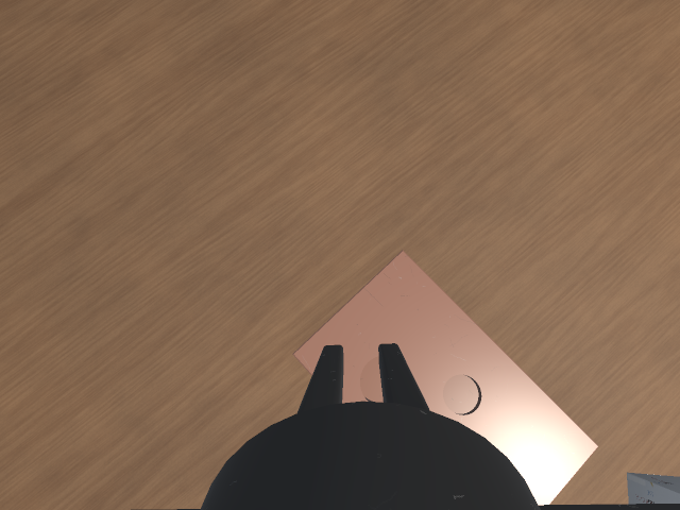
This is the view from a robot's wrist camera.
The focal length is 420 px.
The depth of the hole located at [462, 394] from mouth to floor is 0.4 cm.
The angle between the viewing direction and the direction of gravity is 13°.
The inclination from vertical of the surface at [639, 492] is 0°.
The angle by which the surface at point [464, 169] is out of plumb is 90°.
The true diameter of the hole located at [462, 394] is 1.6 cm.
